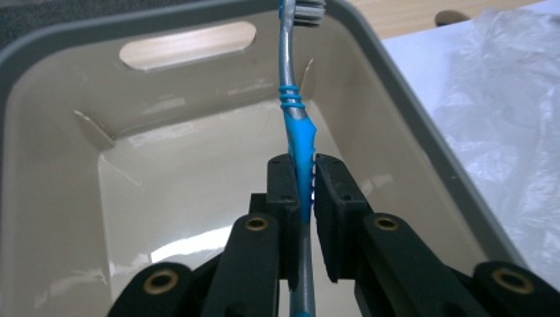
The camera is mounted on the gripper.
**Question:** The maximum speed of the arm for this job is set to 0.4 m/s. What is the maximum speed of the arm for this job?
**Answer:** The maximum speed of the arm is 0.4 m/s.

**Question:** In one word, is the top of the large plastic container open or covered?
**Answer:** Open

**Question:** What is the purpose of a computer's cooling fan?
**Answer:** To prevent overheating

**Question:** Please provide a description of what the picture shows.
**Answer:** A black two-fingered gripper holds a blue and grey toothbrush above a beige bin with a grey rim, and clear plastic lies to the right.

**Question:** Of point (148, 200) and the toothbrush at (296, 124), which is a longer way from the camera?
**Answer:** The farther one is point (148, 200).

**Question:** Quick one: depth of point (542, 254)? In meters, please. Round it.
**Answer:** The depth is 0.19 meters.

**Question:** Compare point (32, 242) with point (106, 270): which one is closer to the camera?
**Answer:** Point (32, 242) is in front.

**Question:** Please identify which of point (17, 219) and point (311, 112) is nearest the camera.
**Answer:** point (17, 219)

